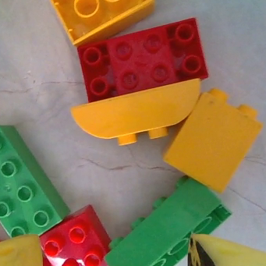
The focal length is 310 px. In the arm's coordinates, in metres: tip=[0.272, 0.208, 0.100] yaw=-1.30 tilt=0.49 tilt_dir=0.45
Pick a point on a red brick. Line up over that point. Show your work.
Red brick: at (90, 260)
Spot straight below the gripper: (128, 197)
Error right in the picture ≈ -0.020 m
Error up in the picture ≈ -0.030 m
Picture right, in the arm's axes = (cos(yaw), sin(yaw)) = (cos(-1.30), sin(-1.30)) = (0.267, -0.964)
Picture up, in the arm's axes = (-sin(yaw), cos(yaw)) = (0.964, 0.267)
Move = error right × picture right + error up × picture up = -0.020 × (0.267, -0.964) + (-0.030) × (0.964, 0.267) = (-0.034, 0.011) m
New position = tip + move = (0.272, 0.208) + (-0.034, 0.011) = (0.238, 0.219) m
Length of the move = √((-0.034)² + 0.011²) = 0.036 m
Lined up before the move (within 0.02 m)? 0.036 ≥ 0.02, so no
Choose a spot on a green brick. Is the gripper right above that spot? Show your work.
Green brick: at (168, 232)
Spot straight below the gripper: (128, 197)
Error right in the picture ≈ 0.020 m
Error up in the picture ≈ -0.010 m
Picture right, in the arm's axes = (cos(yaw), sin(yaw)) = (cos(-1.30), sin(-1.30)) = (0.267, -0.964)
Picture up, in the arm's axes = (-sin(yaw), cos(yaw)) = (0.964, 0.267)
Move = error right × picture right + error up × picture up = 0.020 × (0.267, -0.964) + (-0.010) × (0.964, 0.267) = (-0.004, -0.022) m
New position = tip + move = (0.272, 0.208) + (-0.004, -0.022) = (0.268, 0.186) m
Length of the move = √((-0.004)² + (-0.022)²) = 0.022 m
Lined up (within 0.02 m)? 0.022 ≥ 0.02, so no
